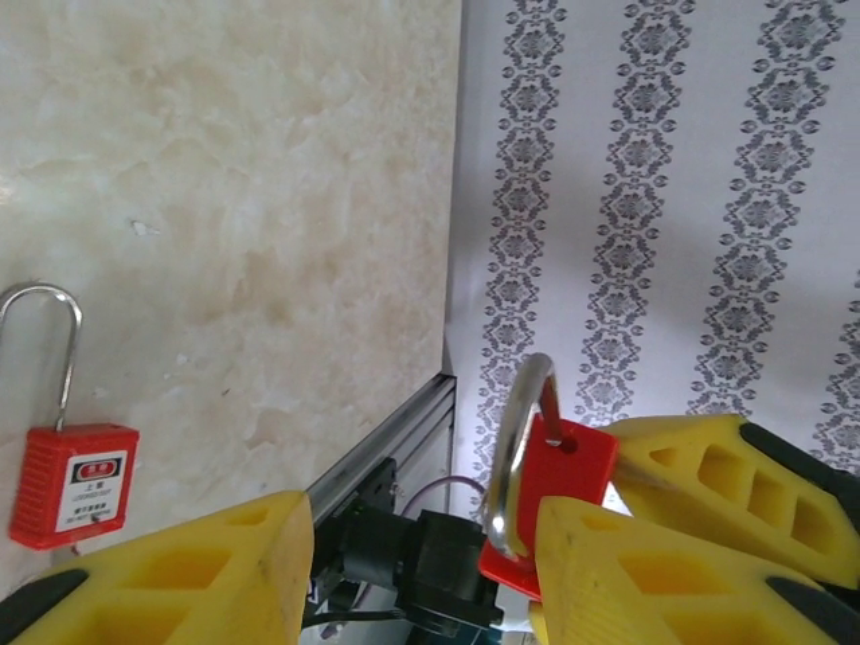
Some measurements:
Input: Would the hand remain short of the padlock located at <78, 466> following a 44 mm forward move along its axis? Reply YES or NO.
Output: YES.
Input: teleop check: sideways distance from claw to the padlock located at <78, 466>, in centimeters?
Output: About 14.1 cm left.
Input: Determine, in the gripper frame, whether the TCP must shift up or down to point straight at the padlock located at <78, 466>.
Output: Move the gripper down.
